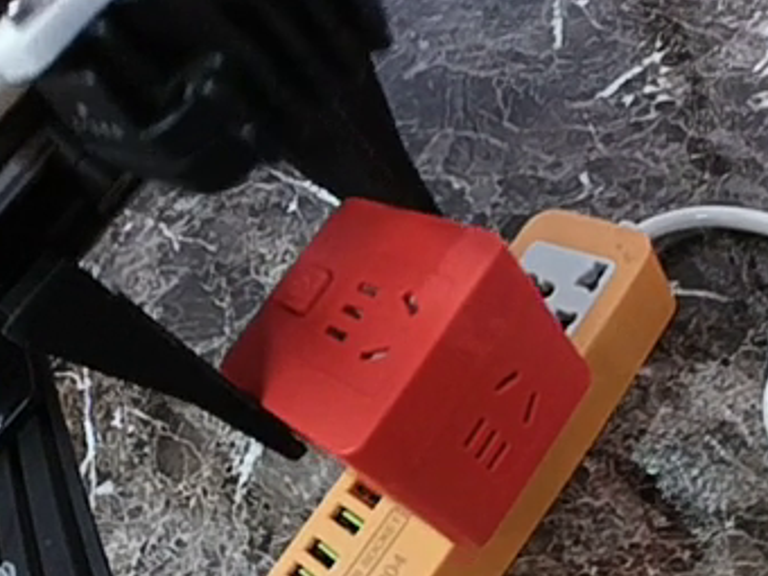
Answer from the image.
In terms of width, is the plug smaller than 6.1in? Yes.
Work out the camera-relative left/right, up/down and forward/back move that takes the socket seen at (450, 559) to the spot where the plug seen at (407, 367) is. Left 0.5in / up 2.0in / back 1.8in.
